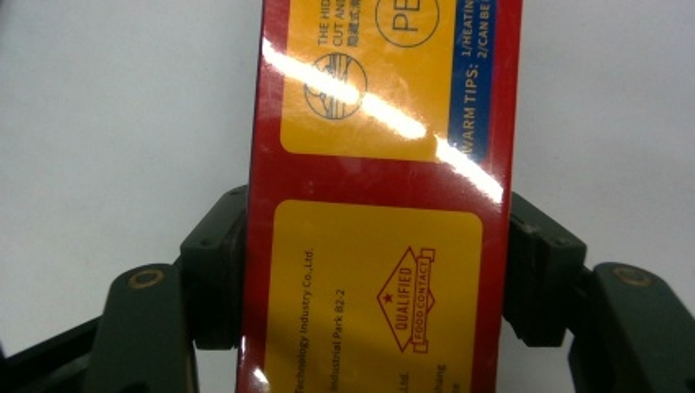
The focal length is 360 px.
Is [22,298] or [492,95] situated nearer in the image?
[492,95]

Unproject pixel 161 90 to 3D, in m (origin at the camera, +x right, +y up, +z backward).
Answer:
(-0.067, 0.038, -0.128)

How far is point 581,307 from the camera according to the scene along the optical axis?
6.6cm

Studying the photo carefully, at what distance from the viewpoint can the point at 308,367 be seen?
2.63 inches

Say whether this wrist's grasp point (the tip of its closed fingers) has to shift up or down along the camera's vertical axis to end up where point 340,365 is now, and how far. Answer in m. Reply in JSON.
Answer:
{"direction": "down", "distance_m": 0.025}

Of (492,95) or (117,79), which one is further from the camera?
(117,79)

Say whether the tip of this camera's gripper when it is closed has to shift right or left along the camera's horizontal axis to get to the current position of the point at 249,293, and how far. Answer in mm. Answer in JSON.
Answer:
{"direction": "left", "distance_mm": 27}

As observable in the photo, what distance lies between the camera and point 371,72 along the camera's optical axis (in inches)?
2.54

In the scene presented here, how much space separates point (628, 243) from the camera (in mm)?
118

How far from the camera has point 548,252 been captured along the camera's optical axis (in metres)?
0.07

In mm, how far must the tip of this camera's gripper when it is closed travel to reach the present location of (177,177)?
72

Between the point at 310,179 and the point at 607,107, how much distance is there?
0.367ft

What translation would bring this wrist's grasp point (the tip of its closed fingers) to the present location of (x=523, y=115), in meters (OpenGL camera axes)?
(0.052, 0.034, -0.009)

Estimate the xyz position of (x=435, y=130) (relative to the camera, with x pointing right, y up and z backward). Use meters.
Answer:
(0.016, 0.012, -0.064)

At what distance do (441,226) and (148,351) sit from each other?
0.165 ft

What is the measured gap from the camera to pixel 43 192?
0.432 ft

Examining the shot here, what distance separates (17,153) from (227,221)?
0.12 m

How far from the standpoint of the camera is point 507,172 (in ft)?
0.21

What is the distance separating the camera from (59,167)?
0.13m

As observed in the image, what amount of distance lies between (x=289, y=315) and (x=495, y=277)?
1.54 inches

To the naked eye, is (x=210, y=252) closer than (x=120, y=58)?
Yes

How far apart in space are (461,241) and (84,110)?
141 millimetres

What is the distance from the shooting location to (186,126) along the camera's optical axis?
127 mm

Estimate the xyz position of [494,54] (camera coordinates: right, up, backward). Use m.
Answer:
(0.027, 0.026, -0.064)

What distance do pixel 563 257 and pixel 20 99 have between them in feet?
0.60
